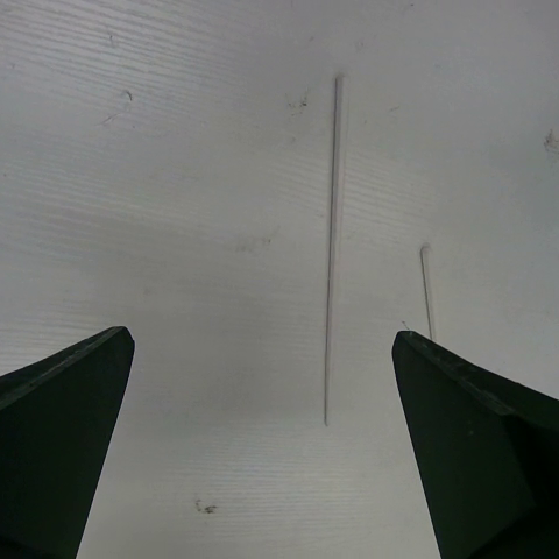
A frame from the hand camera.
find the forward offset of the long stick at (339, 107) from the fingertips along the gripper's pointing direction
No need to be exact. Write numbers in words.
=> One hundred sixty-seven millimetres.
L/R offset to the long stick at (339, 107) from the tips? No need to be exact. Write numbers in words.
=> Right by thirty-nine millimetres.
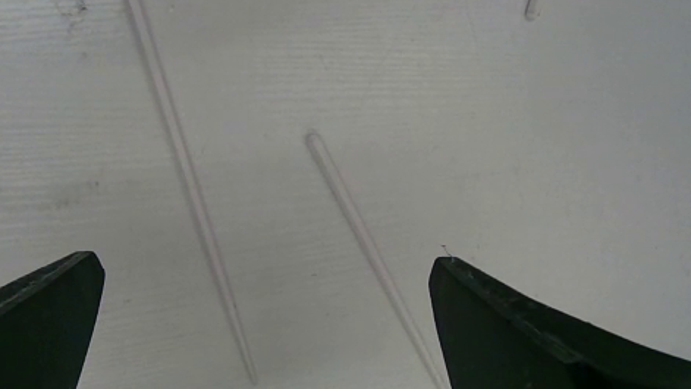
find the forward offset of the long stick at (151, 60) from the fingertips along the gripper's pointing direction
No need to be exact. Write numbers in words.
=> One hundred forty millimetres.
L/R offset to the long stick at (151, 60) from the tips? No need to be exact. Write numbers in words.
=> Left by fifty-nine millimetres.
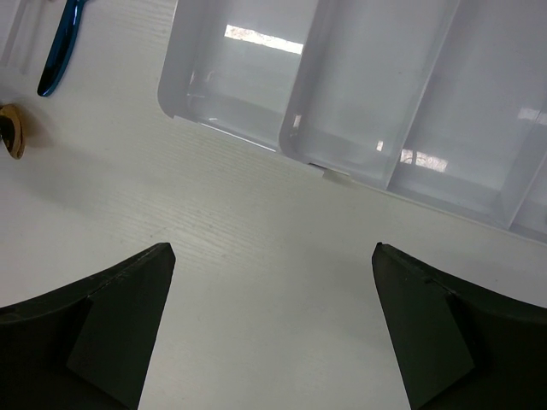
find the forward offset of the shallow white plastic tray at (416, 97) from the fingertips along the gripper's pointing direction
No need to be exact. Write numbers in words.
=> One hundred thirty-one millimetres.
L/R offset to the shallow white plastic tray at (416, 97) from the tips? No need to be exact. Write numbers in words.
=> Right by one hundred three millimetres.
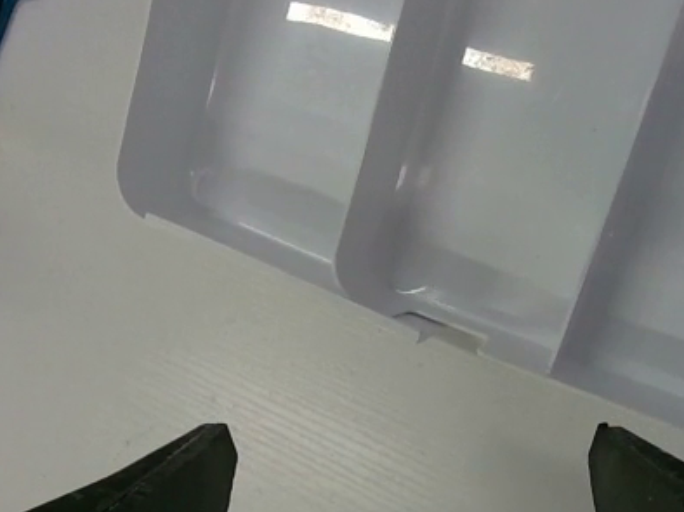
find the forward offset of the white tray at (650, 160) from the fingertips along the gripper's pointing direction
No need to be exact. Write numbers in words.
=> One hundred fourteen millimetres.
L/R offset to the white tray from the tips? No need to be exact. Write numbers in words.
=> Right by eighty millimetres.
